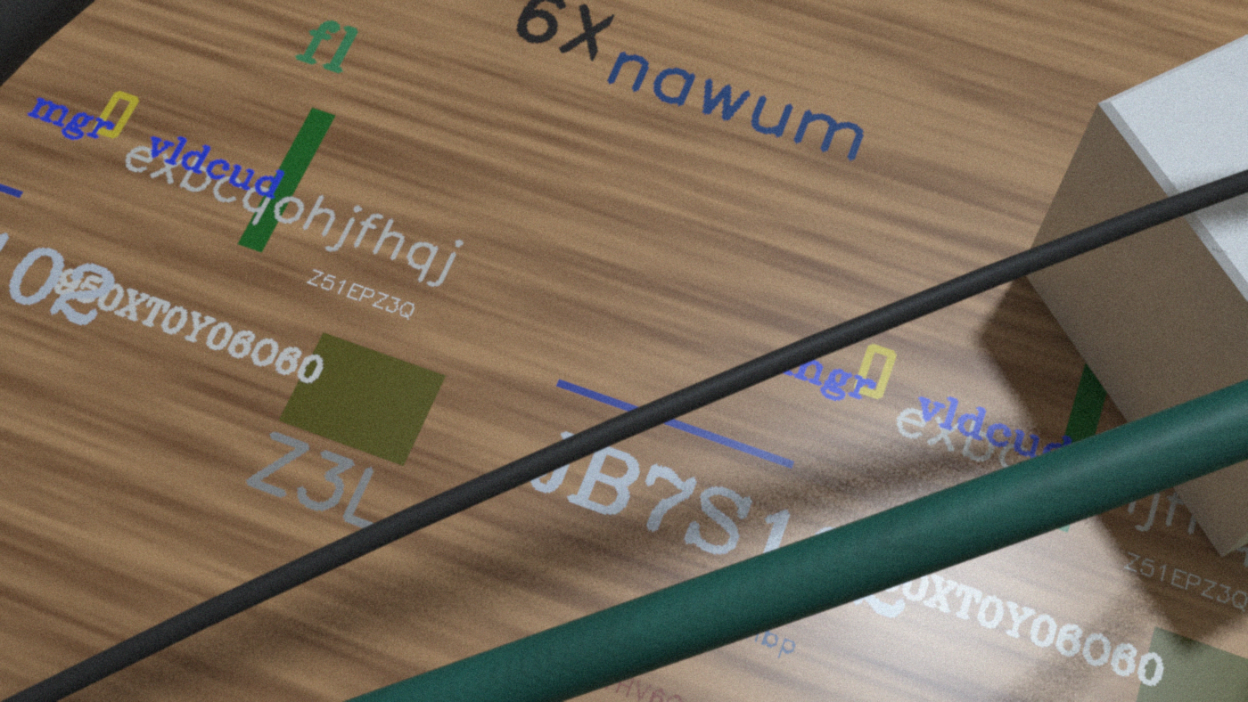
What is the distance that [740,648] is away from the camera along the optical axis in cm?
47.3

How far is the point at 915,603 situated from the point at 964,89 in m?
0.182

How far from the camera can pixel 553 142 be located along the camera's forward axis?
546mm

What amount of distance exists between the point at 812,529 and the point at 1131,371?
105mm

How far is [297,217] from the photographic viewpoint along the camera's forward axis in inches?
21.02

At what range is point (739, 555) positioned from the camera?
0.485 meters

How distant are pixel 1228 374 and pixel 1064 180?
0.245ft

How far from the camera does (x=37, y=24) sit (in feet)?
0.898

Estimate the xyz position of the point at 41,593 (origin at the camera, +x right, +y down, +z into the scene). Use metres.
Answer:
(-0.171, 0.071, 0.480)

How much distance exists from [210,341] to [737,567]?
320 millimetres

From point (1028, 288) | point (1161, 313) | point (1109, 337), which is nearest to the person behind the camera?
point (1161, 313)

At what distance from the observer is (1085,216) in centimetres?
47.1

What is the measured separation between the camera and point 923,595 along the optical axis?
480 millimetres

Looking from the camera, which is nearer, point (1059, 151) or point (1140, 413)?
point (1140, 413)

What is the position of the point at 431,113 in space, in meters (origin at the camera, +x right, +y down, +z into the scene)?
(-0.065, -0.080, 0.551)

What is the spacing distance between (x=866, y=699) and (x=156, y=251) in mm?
264

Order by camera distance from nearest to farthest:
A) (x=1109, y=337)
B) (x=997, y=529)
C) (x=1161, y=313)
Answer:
(x=997, y=529) < (x=1161, y=313) < (x=1109, y=337)

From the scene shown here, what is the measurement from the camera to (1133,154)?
17.04 inches

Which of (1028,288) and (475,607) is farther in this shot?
(1028,288)

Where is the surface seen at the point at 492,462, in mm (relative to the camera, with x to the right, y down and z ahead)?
(-40, 34, 498)

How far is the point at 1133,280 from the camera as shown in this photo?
1.512 feet

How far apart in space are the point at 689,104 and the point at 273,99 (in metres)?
0.141

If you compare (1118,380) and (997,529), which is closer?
(997,529)
